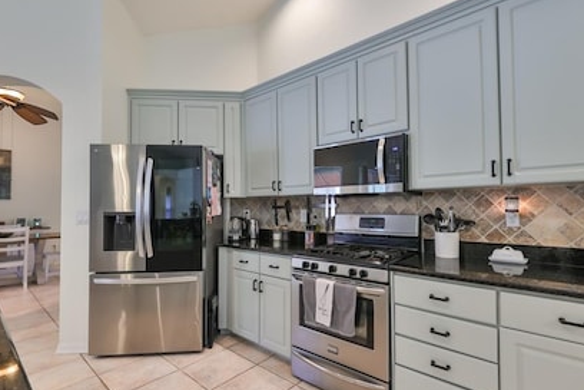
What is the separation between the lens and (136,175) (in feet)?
8.98

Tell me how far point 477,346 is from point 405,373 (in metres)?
0.46

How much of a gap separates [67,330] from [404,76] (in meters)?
3.34

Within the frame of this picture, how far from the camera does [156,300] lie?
276 centimetres

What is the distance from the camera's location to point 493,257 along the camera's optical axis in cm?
185

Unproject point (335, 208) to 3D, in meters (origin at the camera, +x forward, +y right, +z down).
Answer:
(2.82, 0.40, 0.12)

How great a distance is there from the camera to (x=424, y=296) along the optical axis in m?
1.72

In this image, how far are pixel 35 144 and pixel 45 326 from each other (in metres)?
4.18

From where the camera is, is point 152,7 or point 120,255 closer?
point 120,255

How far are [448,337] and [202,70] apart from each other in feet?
11.8

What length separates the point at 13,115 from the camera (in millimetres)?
6125

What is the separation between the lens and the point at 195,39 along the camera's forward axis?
389cm

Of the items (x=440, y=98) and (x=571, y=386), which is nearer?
(x=571, y=386)

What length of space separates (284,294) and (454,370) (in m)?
1.30

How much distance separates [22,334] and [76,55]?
264 centimetres

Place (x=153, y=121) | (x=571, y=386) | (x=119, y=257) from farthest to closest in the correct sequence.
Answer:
(x=153, y=121)
(x=119, y=257)
(x=571, y=386)

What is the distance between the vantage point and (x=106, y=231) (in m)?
2.76

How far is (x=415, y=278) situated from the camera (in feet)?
5.76

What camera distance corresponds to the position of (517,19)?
66.3 inches

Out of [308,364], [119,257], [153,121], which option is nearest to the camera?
[308,364]

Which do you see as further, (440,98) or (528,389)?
(440,98)

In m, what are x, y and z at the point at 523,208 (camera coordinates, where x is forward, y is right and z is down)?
(1.91, 1.44, 0.09)

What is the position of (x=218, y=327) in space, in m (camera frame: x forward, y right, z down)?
(3.09, -0.66, 1.24)
